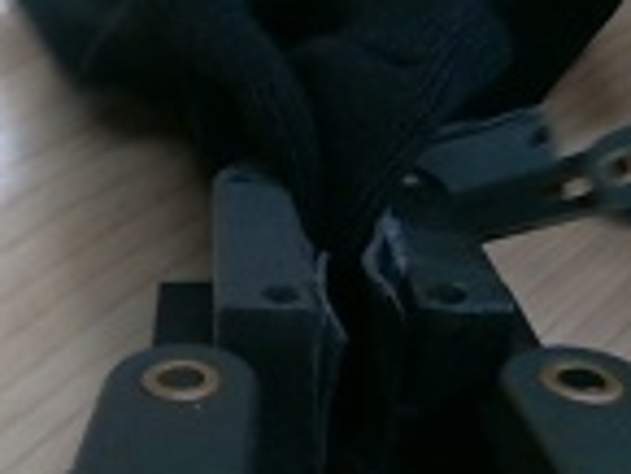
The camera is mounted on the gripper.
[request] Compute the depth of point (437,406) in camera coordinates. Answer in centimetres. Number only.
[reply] 8.3
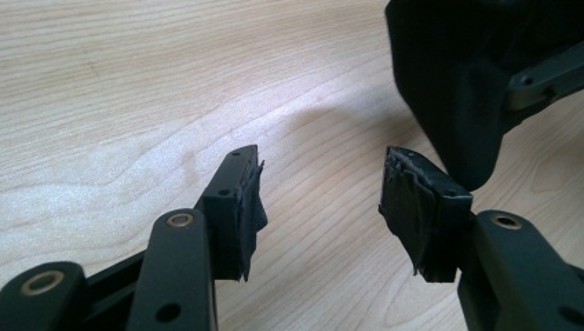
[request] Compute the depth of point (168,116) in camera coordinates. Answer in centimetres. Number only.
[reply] 13.6
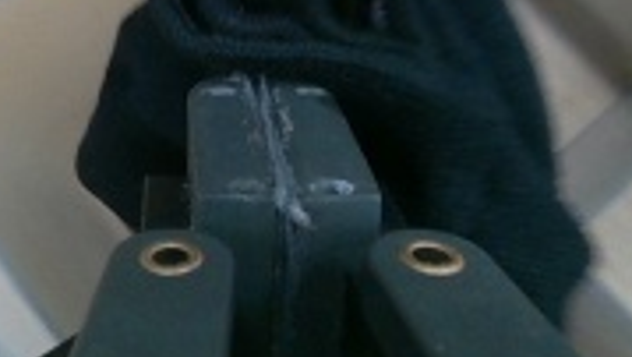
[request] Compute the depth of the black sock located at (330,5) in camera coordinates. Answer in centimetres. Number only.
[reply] 9.8
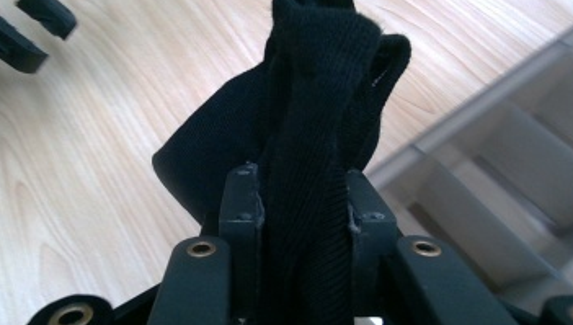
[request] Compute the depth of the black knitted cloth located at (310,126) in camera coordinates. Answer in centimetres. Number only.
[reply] 7.2
